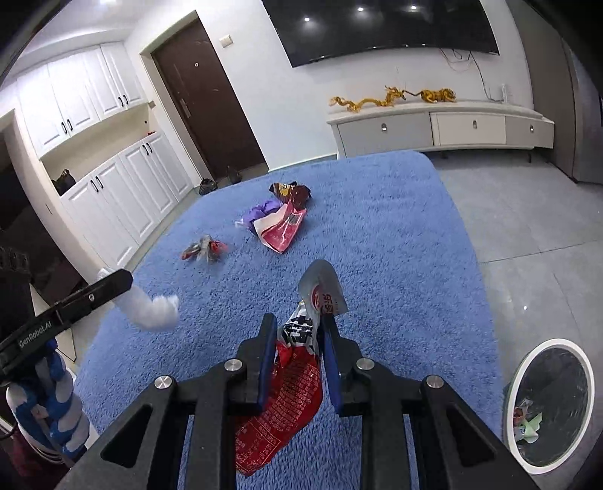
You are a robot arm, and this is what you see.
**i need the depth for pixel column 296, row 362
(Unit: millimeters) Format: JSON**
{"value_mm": 101}

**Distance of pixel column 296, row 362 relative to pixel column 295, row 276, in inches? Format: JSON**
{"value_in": 6.0}

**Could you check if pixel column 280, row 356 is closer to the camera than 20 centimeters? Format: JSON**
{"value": true}

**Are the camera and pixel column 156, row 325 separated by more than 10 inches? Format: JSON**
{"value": false}

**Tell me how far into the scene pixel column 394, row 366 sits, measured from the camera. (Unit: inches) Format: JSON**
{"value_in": 5.7}

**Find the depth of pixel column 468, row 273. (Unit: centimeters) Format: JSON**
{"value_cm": 17.1}

